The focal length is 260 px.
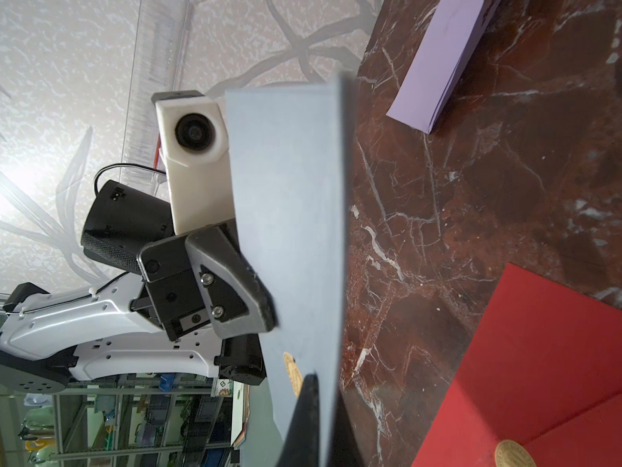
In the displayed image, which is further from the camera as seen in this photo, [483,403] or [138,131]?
[138,131]

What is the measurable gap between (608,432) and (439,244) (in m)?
0.16

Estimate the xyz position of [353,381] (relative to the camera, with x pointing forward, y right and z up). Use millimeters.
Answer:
(340, 57, -181)

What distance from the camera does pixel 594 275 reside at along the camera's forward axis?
15.1 centimetres

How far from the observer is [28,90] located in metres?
0.50

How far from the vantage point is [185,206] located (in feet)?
0.55

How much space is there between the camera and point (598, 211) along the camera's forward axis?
0.508ft

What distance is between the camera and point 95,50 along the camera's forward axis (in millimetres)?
491

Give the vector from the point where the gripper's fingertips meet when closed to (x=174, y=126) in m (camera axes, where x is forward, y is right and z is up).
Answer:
(0.054, -0.079, 0.107)

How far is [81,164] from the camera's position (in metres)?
0.57

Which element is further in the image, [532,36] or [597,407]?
[532,36]

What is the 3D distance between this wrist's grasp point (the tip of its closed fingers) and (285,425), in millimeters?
54

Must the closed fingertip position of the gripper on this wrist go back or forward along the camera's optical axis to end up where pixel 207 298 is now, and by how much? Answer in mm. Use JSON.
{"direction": "forward", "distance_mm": 69}

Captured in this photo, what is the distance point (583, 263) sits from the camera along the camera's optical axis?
6.14 inches

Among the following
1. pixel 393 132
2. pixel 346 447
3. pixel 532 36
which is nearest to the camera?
pixel 346 447

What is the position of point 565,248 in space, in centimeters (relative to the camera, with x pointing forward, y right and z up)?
(16.6, 16.6, -0.9)

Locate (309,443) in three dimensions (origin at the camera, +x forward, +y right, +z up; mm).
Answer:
(63, 0, -47)

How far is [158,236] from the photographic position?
223 mm

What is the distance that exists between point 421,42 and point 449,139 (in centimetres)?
16.8

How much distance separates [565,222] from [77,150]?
77.3 centimetres

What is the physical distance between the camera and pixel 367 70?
500mm

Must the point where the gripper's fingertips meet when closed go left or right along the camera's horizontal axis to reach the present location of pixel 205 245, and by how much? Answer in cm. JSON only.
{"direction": "left", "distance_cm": 6.3}

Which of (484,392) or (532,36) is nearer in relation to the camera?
(484,392)

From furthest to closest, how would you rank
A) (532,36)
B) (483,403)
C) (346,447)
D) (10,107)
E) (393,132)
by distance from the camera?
(10,107) → (393,132) → (532,36) → (483,403) → (346,447)

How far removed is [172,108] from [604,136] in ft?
0.85

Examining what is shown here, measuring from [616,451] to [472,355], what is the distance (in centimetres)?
8.2

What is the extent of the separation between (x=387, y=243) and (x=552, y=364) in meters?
0.20
